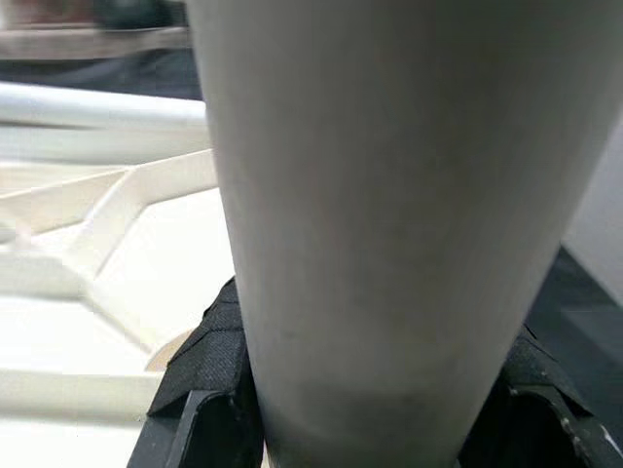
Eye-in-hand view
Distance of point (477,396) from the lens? Approx. 56 mm.
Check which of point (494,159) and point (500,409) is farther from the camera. Point (500,409).
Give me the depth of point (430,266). Approx. 43 mm.
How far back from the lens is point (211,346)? Approx. 65 mm.
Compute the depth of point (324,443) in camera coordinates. Approx. 58 mm.
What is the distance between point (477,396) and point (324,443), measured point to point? Approx. 23 mm.
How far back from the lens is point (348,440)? Approx. 56 mm.
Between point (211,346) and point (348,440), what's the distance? Approx. 26 mm.
